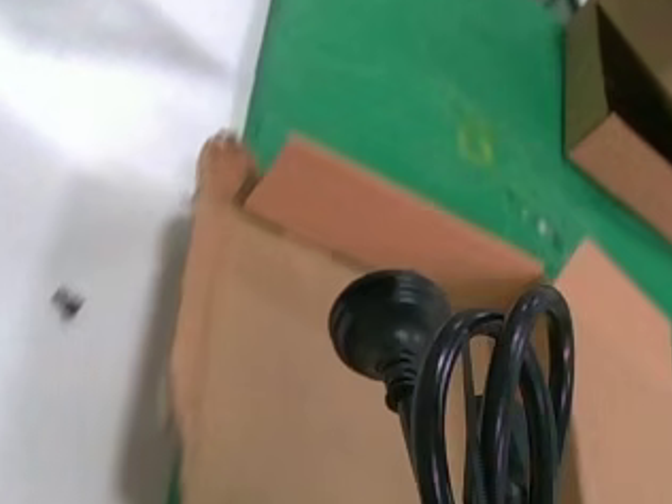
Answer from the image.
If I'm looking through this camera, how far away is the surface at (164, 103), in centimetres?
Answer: 48.3 cm
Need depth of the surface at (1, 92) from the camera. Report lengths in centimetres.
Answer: 42.5 cm
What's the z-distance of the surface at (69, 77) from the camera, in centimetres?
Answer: 45.4 cm
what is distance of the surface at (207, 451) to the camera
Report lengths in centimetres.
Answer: 35.0 cm
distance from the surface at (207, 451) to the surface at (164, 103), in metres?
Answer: 0.215 m
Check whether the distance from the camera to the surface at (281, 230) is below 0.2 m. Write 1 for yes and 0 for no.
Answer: 0
